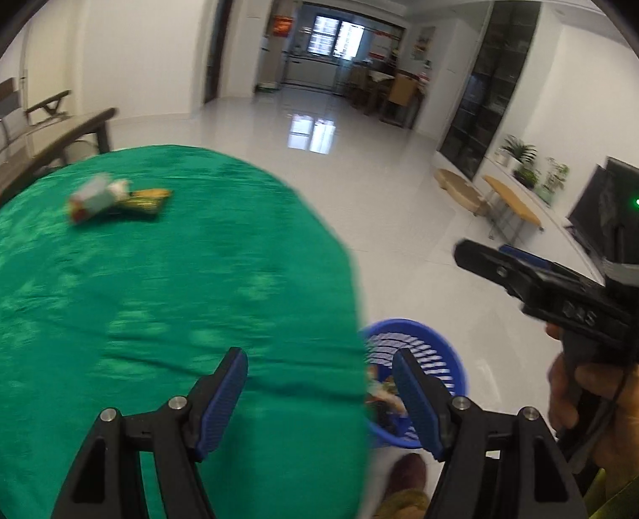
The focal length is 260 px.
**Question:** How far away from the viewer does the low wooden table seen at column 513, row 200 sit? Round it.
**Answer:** ~133 centimeters

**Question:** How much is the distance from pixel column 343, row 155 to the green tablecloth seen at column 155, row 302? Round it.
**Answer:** ~185 centimeters

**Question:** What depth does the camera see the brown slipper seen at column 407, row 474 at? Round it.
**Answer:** ~40 centimeters

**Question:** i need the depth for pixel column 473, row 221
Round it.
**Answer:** ~156 centimeters

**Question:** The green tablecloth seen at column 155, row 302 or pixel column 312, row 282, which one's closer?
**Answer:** the green tablecloth seen at column 155, row 302

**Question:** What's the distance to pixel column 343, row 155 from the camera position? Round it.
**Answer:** ~180 centimeters

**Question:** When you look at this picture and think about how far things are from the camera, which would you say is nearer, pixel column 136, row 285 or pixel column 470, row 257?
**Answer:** pixel column 470, row 257

